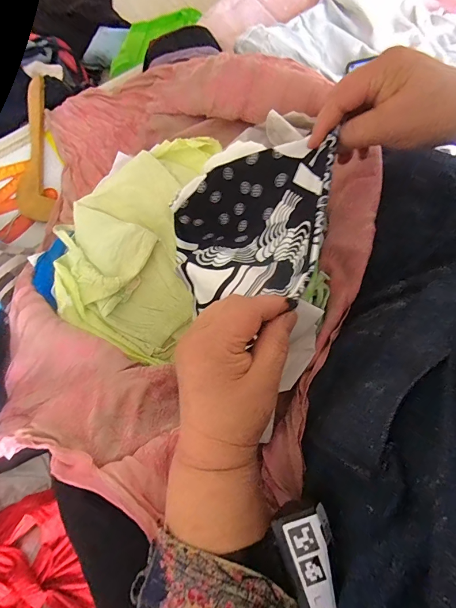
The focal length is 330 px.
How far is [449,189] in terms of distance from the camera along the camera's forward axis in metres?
0.346

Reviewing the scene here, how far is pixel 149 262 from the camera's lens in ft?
1.389

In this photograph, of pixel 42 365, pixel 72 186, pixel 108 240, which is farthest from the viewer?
pixel 72 186

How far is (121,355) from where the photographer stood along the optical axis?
361mm

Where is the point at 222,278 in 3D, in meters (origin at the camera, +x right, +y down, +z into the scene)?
(-0.005, -0.025, 0.331)

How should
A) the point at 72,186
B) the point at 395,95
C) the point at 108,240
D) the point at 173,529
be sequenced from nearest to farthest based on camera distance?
the point at 173,529 < the point at 395,95 < the point at 108,240 < the point at 72,186

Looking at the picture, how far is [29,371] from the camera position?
369mm

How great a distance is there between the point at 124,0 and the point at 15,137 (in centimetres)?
95.9

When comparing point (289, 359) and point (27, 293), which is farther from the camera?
point (27, 293)

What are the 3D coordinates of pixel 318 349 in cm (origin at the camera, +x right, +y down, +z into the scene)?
(8.9, 4.5, 33.1)

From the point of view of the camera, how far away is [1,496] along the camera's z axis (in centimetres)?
41.9

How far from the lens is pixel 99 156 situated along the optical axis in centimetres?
56.0

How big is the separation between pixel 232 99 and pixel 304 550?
46.5cm

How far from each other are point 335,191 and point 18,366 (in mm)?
405

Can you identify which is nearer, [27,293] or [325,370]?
[325,370]

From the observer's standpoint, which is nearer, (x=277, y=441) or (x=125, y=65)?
(x=277, y=441)

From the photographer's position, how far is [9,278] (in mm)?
419

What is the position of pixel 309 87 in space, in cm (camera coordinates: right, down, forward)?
(9.8, -26.2, 40.4)

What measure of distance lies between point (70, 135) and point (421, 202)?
550 millimetres

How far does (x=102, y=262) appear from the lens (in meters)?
0.399

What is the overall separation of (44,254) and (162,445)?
0.941 ft

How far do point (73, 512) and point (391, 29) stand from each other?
2.553 feet

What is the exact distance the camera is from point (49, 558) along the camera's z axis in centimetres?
35.2
